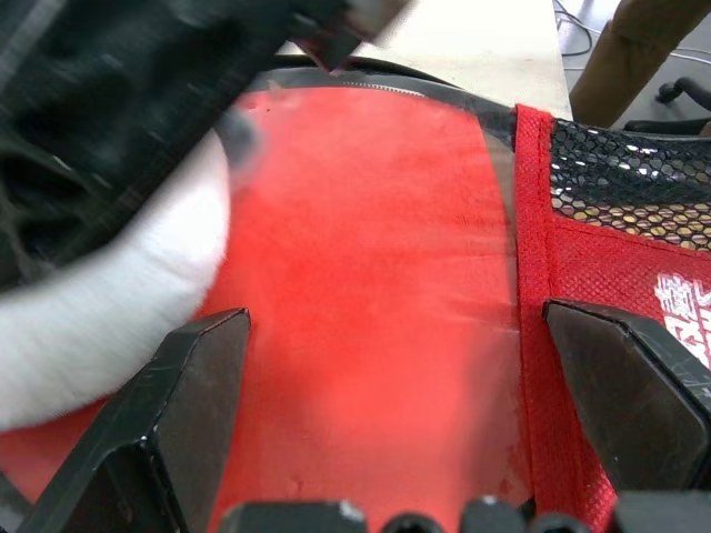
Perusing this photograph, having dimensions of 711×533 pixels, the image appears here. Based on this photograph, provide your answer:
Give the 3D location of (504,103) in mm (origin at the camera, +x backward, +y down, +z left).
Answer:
(-170, -64, -58)

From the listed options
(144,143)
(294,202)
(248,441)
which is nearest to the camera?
(144,143)

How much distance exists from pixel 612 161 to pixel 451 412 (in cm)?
8.9

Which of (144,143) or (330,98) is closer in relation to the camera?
(144,143)

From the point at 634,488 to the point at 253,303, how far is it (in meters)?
0.09

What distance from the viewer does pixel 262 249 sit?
0.12 m

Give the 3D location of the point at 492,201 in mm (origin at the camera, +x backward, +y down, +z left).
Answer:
(-130, -20, -41)

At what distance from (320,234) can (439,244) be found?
0.108ft

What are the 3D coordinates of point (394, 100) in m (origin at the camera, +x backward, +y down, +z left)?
(-0.151, -0.058, -0.014)

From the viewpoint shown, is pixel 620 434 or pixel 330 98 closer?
pixel 620 434

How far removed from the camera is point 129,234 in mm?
76

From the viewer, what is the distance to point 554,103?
169 millimetres

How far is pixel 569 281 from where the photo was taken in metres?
0.11

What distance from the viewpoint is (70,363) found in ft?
0.25

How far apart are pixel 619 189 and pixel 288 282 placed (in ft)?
0.32

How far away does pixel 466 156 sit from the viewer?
0.458ft

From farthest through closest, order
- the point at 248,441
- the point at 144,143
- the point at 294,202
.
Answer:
the point at 294,202 > the point at 248,441 > the point at 144,143

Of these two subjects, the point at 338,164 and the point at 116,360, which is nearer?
the point at 116,360

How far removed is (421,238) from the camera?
4.84 inches

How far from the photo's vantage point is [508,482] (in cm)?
9.1

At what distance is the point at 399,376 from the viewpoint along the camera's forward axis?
103 millimetres

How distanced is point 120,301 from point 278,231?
52mm

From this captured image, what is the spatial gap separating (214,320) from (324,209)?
0.05m
